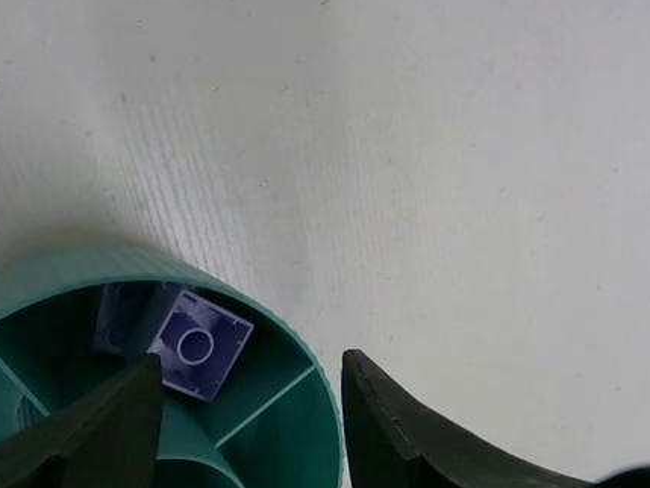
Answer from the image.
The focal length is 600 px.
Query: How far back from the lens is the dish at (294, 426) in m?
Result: 0.228 meters
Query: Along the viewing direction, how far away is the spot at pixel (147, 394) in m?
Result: 0.125 meters
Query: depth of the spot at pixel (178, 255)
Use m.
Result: 0.263 meters
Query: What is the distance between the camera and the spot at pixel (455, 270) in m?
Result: 0.345 meters
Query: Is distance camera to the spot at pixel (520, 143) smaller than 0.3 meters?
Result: no
